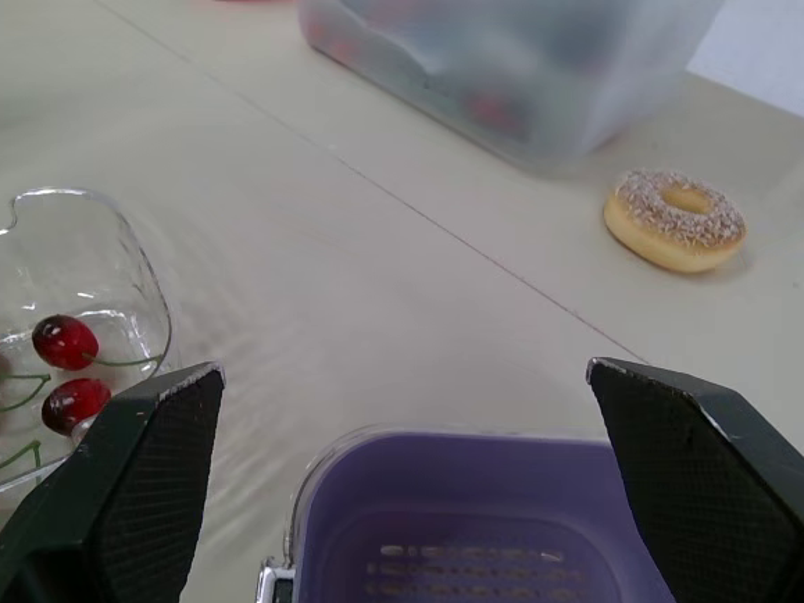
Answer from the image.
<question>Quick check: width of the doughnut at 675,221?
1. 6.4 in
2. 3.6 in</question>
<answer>2</answer>
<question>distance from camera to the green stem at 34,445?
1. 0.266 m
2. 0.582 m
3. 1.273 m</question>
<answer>1</answer>
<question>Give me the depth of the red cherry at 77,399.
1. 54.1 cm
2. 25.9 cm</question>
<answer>2</answer>
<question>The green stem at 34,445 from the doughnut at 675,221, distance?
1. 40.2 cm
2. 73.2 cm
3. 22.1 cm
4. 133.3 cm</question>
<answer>1</answer>
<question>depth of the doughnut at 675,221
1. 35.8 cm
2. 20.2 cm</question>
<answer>1</answer>
